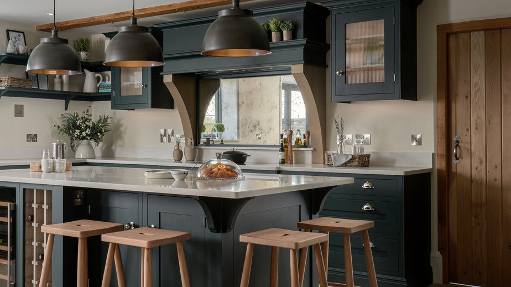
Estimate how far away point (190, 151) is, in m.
5.91
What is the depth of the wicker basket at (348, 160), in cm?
471.9
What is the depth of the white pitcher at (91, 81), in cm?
679.3
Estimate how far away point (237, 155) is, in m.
5.32
